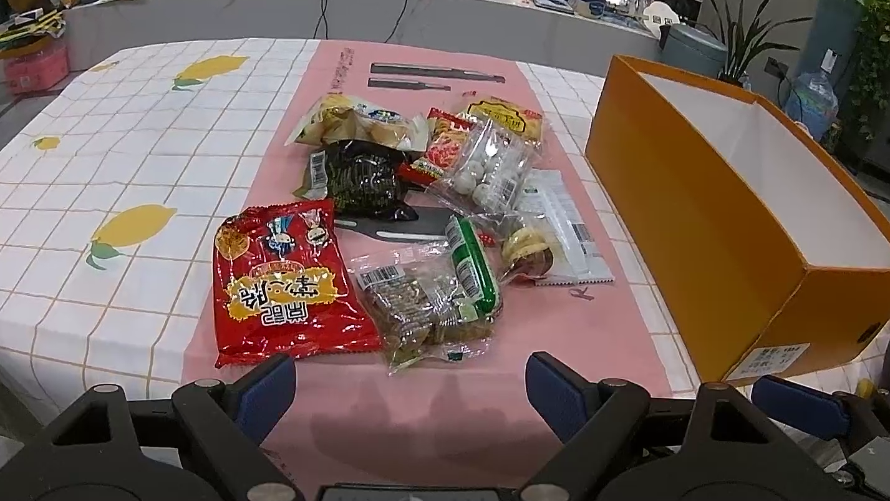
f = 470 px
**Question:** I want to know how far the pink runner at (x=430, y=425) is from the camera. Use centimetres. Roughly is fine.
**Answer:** 23 cm.

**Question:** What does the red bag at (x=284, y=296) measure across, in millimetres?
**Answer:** 79 mm.

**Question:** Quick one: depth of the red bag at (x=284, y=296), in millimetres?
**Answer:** 252 mm.

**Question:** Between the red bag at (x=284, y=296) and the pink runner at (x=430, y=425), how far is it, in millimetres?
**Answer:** 106 mm.

